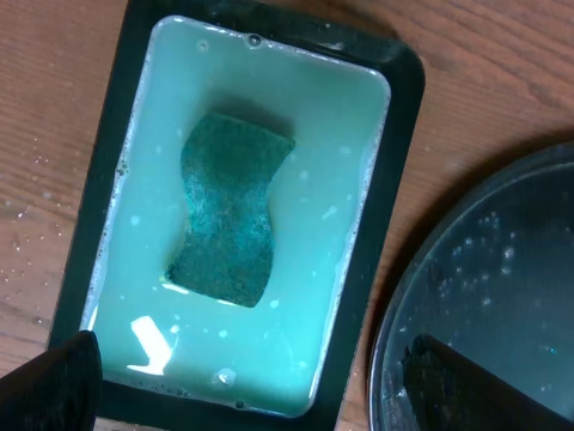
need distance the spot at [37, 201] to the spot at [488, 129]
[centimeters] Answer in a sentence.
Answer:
The spot at [488, 129] lies at a distance from the spot at [37, 201] of about 33.1 centimeters.
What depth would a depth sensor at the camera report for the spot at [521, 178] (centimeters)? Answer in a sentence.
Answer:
In this image, the depth of the spot at [521, 178] is roughly 30.2 centimeters.
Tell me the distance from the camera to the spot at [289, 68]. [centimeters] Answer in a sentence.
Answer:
The camera sees the spot at [289, 68] at a depth of 26.9 centimeters.
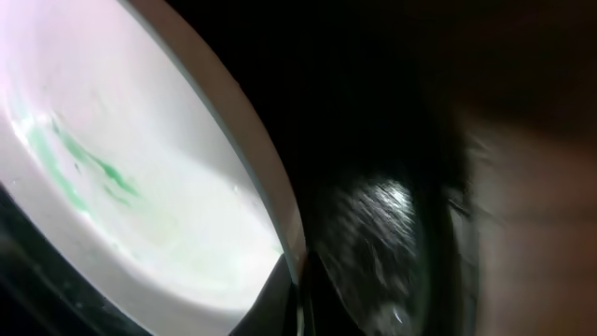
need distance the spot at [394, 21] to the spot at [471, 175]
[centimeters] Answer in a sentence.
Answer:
The spot at [471, 175] lies at a distance from the spot at [394, 21] of about 5.7 centimeters.
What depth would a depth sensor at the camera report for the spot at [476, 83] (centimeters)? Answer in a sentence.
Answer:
In this image, the depth of the spot at [476, 83] is roughly 9.1 centimeters.
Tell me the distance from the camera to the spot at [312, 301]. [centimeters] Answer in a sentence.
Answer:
The camera sees the spot at [312, 301] at a depth of 6.6 centimeters.
